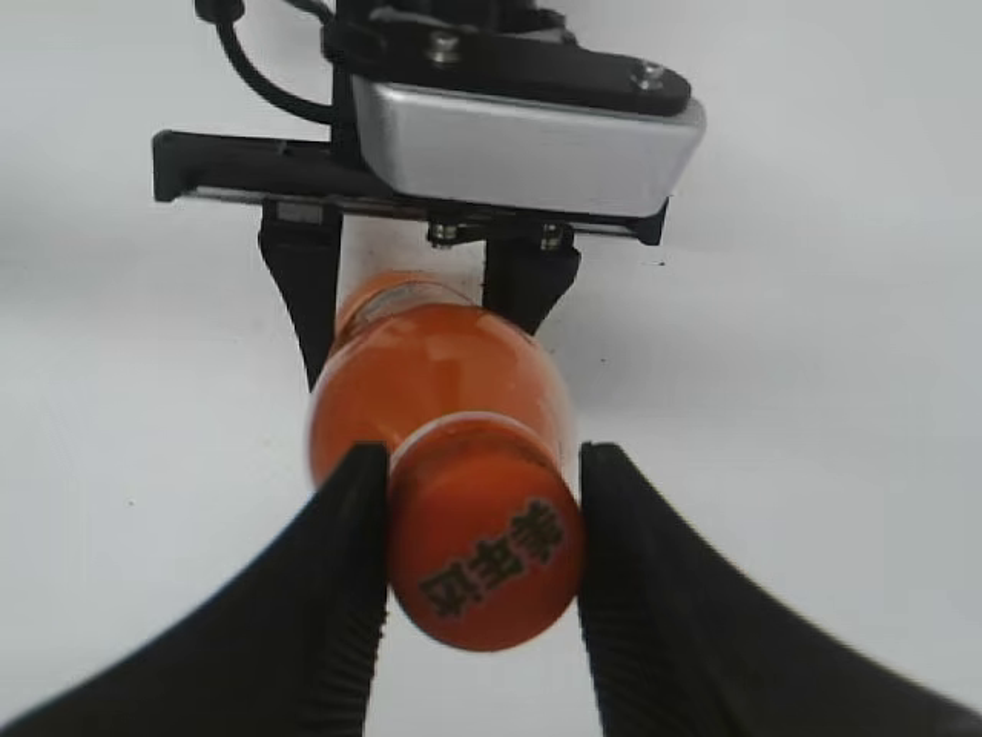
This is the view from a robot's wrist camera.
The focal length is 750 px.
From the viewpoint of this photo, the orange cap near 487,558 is 10 cm away.
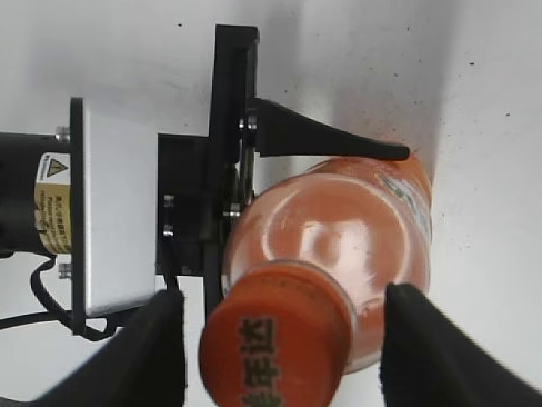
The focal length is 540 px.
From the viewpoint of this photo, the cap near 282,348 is 10 cm away.
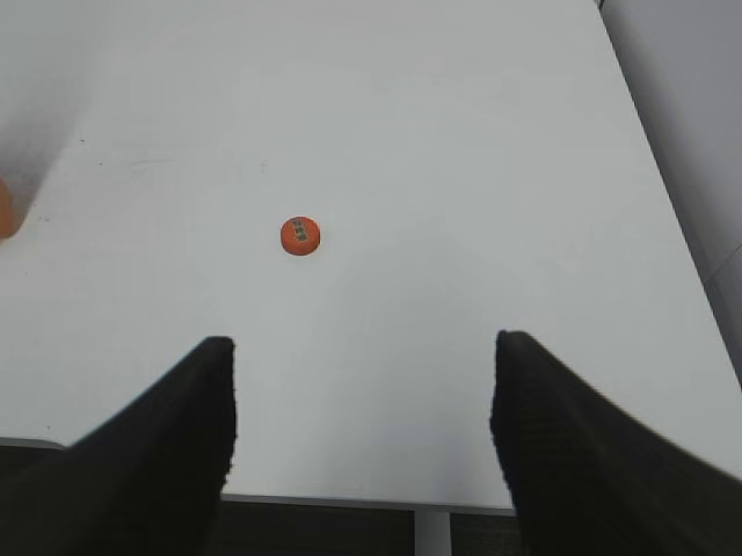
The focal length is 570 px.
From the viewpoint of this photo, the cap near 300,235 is 42 cm away.
